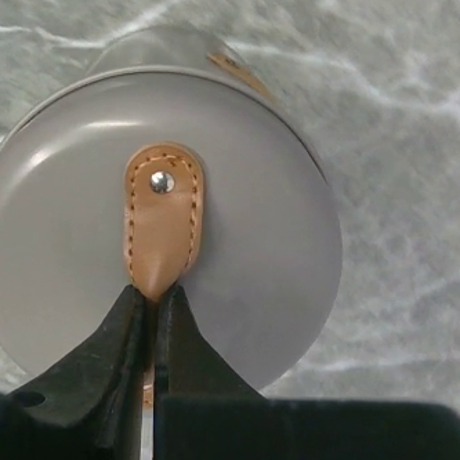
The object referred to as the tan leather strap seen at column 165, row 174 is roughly 3.7 centimetres long.
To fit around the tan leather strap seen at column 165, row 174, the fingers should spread 1.8 centimetres.
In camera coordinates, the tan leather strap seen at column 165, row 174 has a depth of 12.8 centimetres.
